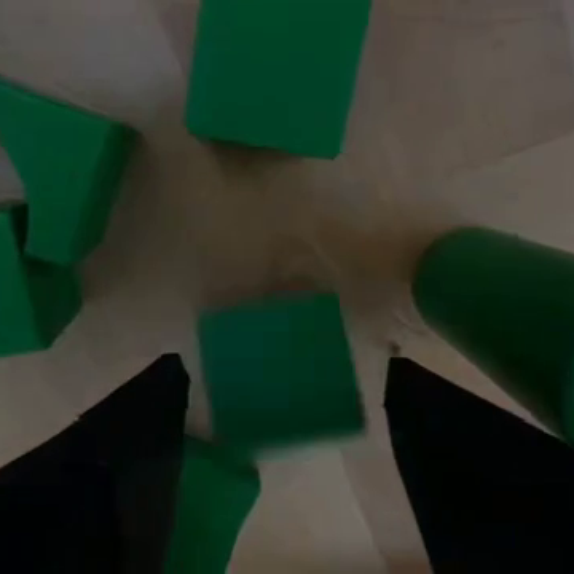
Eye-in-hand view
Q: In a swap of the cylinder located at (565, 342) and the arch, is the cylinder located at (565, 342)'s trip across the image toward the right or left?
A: Left.
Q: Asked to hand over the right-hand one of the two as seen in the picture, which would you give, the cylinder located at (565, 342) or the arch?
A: The cylinder.
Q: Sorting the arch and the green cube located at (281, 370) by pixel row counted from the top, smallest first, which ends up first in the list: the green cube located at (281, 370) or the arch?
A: The arch.
